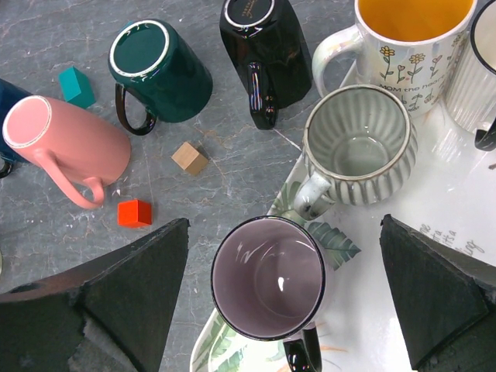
(1) Camera-to-orange cube at (135, 209) range?
1. 36.3 cm
2. 21.0 cm
3. 12.2 cm
4. 7.1 cm
Solution: 1
(2) What gripper opening do I need for the pink mug at (70, 142)?
1. 5.0 cm
2. 3.2 cm
3. 12.0 cm
4. 7.7 cm
Solution: 4
